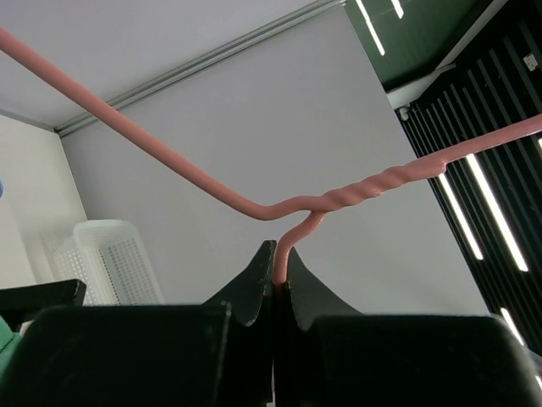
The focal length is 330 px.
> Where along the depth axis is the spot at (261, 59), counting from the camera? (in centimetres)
97.0 cm
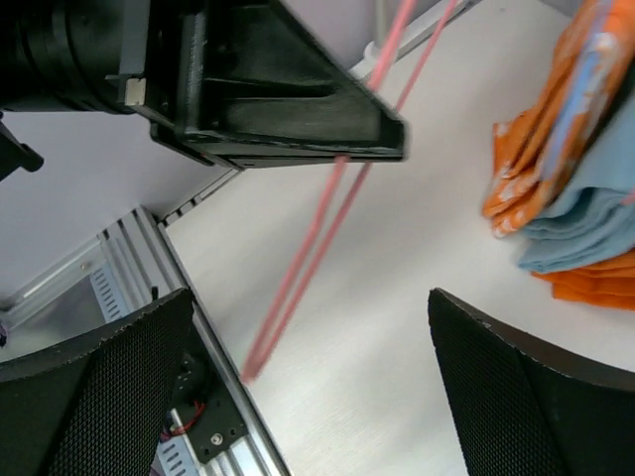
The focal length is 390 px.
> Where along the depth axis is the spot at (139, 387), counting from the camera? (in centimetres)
10.4 cm
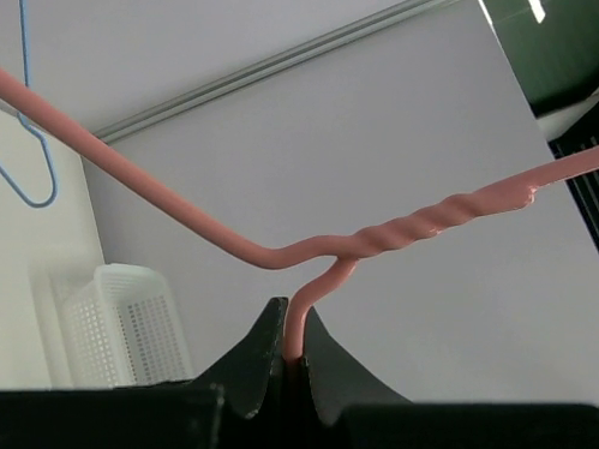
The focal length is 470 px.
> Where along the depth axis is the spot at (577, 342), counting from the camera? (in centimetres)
84.2 cm
